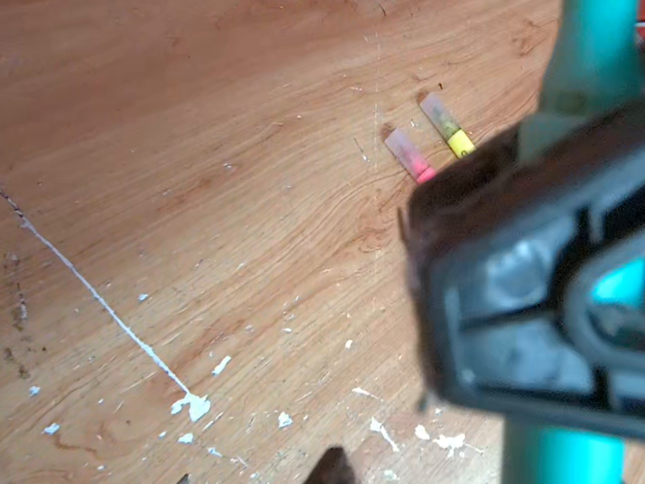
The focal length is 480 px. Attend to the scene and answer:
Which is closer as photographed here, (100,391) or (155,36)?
(100,391)

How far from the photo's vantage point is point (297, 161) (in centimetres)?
33.3

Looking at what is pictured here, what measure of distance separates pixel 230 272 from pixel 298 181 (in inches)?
2.71

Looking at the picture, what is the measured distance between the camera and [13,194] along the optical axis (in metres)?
0.296

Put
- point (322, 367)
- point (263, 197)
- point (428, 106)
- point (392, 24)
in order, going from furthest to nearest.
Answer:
point (392, 24) > point (428, 106) > point (263, 197) > point (322, 367)

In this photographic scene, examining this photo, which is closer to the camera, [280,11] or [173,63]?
[173,63]

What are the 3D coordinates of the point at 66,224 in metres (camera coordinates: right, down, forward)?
(-0.126, -0.011, 0.296)

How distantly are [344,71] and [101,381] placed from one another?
9.18 inches

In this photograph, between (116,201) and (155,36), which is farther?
(155,36)

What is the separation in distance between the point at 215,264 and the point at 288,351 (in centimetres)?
6.2

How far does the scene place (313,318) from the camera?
0.996 ft

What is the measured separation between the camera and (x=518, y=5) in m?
0.435

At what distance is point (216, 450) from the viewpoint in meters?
0.276

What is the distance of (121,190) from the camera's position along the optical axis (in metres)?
0.306

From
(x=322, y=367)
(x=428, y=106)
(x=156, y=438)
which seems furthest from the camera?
(x=428, y=106)

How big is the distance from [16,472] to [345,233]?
7.21 inches

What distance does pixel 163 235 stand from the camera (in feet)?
0.993

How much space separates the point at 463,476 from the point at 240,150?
23.3cm

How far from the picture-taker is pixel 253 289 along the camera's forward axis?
0.991 ft

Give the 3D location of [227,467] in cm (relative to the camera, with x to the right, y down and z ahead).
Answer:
(-4.2, 10.4, 27.4)

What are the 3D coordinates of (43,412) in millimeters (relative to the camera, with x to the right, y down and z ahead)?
(-120, 71, 269)

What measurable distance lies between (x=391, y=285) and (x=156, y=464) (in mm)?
148

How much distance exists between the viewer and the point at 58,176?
0.990 feet
